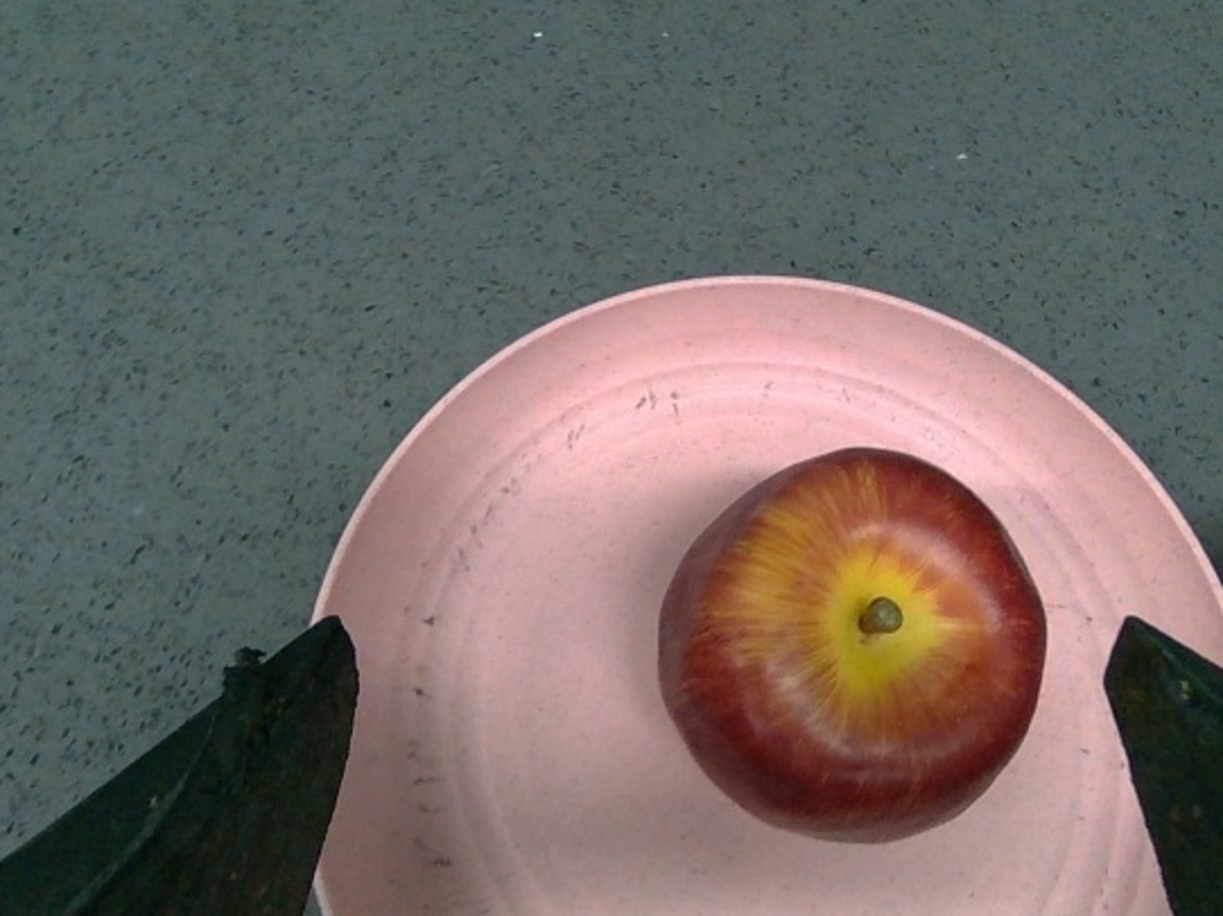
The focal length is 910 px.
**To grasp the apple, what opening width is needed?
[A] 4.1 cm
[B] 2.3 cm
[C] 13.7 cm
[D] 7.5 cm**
[D] 7.5 cm

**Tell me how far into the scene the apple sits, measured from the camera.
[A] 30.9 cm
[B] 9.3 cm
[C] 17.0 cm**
[C] 17.0 cm

